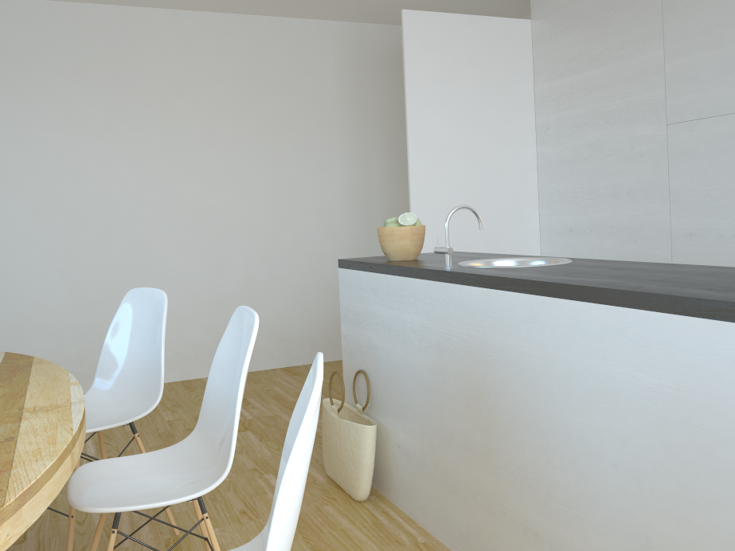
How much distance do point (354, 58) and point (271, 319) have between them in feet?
7.16

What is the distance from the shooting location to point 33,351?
4.77 metres

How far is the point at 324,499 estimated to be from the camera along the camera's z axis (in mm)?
2926

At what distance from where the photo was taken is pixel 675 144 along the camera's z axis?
364 centimetres

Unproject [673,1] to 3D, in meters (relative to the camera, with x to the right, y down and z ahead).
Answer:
(1.58, -1.41, 3.56)

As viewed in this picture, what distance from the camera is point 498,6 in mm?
5305

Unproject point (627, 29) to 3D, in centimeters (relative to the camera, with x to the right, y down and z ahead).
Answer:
(145, -137, 386)

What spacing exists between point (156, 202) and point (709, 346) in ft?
14.0

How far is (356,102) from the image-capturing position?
5.60 metres

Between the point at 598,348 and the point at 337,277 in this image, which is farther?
the point at 337,277

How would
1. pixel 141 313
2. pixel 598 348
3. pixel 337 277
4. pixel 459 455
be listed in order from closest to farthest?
pixel 598 348
pixel 459 455
pixel 141 313
pixel 337 277

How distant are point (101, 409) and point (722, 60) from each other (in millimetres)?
3180

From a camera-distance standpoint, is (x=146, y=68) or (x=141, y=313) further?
(x=146, y=68)

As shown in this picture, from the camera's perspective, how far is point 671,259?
12.3 ft

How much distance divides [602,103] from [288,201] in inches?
95.8

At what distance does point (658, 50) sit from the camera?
3.68 meters

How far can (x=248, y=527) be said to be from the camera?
8.85 ft

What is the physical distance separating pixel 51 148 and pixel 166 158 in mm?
762

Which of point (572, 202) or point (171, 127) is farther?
point (171, 127)

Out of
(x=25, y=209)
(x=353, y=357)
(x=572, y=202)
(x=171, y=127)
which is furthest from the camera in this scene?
(x=171, y=127)

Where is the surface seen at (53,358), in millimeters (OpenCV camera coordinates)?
(-2138, 565, 4826)

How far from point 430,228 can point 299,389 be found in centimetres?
141

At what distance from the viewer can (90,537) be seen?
267cm
